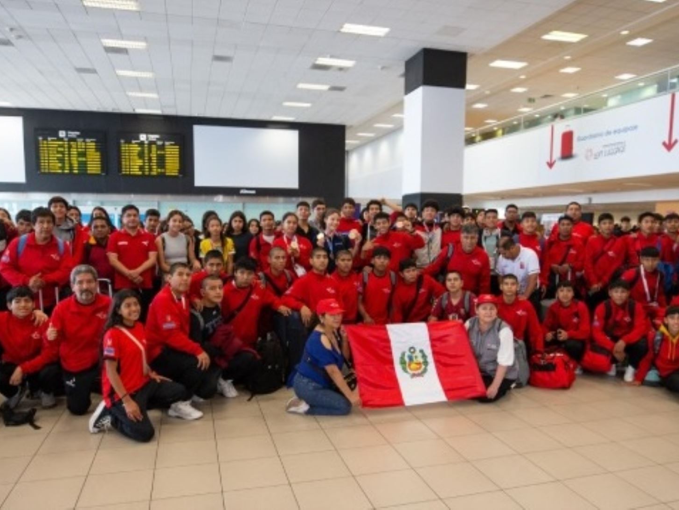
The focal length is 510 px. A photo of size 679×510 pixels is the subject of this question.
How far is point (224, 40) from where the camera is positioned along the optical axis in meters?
9.10

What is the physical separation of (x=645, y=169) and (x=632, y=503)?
9712 mm

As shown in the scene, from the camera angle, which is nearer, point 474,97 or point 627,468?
point 627,468

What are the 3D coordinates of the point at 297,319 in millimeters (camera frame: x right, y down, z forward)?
(-431, 663, 5274)

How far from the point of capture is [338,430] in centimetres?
415

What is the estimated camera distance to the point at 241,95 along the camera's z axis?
12.8 m

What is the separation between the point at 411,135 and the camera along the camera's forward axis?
1003cm

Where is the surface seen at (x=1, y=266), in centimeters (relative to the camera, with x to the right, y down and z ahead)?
(-333, 11, 519)

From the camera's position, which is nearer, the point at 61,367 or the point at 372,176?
the point at 61,367

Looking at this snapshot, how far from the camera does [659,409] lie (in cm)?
460

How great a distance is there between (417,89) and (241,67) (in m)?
3.71

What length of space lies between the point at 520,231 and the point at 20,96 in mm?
12538

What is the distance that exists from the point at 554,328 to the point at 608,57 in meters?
8.77

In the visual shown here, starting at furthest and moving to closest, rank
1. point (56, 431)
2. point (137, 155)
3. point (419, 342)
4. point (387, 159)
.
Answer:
point (387, 159)
point (137, 155)
point (419, 342)
point (56, 431)

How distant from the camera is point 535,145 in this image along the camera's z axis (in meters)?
14.4

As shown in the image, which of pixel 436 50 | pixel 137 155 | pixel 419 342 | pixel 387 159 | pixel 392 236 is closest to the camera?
pixel 419 342

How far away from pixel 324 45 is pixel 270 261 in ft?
17.8

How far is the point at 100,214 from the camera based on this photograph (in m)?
6.17

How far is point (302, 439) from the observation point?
3.97 m

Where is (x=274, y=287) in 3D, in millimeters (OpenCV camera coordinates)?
(-691, 350, 5518)

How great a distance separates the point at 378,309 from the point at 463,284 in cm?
104

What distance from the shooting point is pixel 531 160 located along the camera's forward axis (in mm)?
14613

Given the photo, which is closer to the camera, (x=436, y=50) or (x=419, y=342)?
(x=419, y=342)
